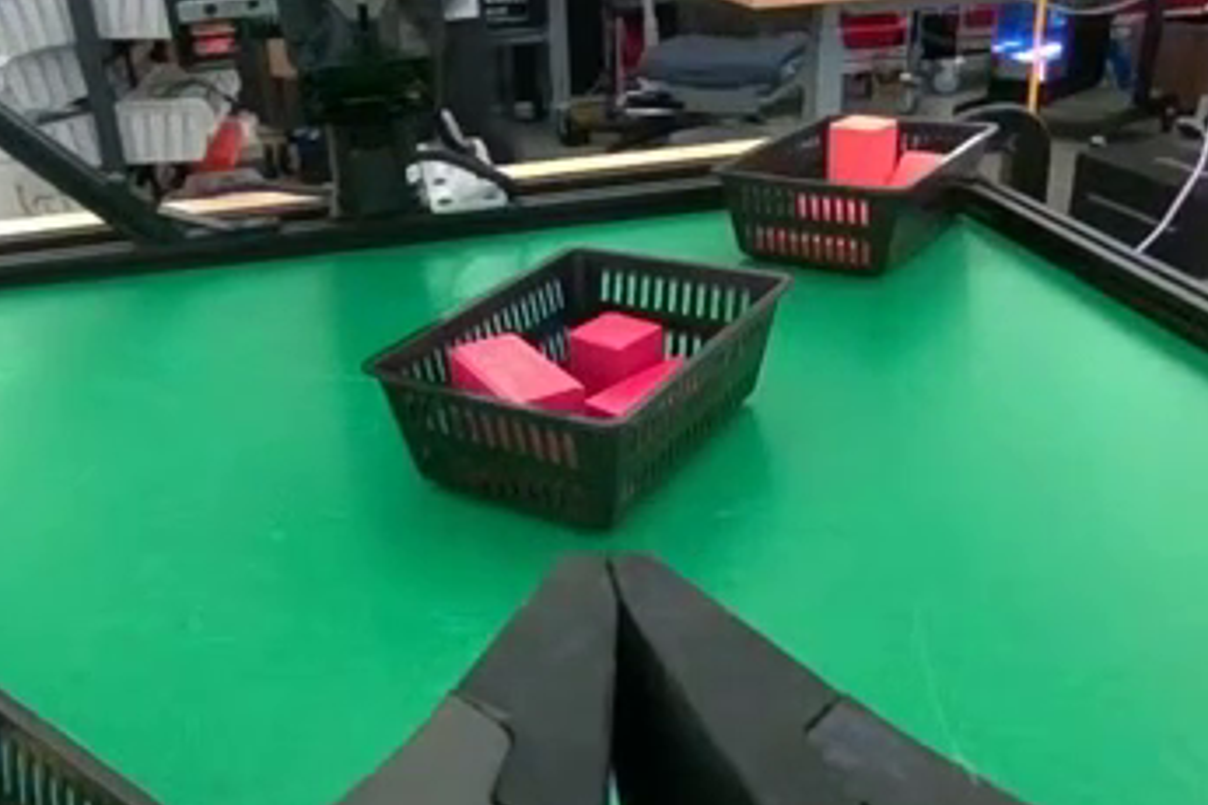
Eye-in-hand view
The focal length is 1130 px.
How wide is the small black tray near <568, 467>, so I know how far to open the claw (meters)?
I'd say 0.171 m.
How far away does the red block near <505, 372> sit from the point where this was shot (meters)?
Maybe 0.422 m.
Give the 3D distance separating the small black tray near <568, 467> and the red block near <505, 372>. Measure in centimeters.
Somewhere around 5.0 cm.
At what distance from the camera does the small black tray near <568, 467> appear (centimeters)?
Somewhere near 39.1 cm.
